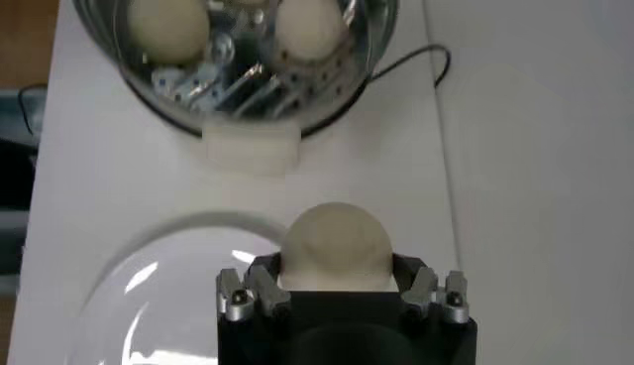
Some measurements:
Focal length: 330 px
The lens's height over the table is 18.5 inches.
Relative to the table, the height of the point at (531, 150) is 0.0 inches.
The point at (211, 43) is 5.7 inches above the table.
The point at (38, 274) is 0.0 inches above the table.
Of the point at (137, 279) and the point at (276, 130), the point at (137, 279) is lower.
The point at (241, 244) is 0.8 inches above the table.
